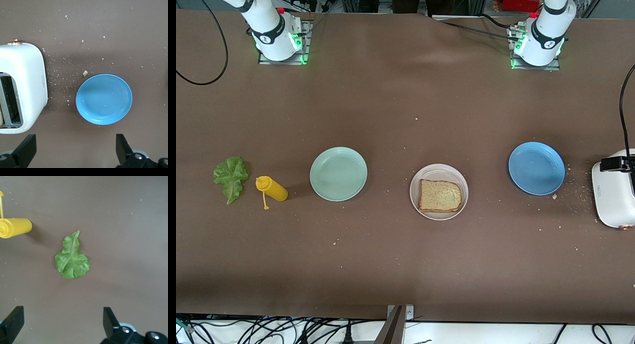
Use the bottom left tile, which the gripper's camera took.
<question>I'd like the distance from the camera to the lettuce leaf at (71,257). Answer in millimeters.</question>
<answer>About 467 millimeters.</answer>
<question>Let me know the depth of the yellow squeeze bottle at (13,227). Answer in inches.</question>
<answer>About 12.6 inches.</answer>
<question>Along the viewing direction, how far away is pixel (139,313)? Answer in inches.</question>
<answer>About 21.6 inches.</answer>
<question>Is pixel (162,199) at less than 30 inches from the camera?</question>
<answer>Yes.</answer>
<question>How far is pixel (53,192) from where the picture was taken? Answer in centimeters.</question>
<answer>About 41.9 centimeters.</answer>
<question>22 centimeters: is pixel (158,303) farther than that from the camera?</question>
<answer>Yes.</answer>
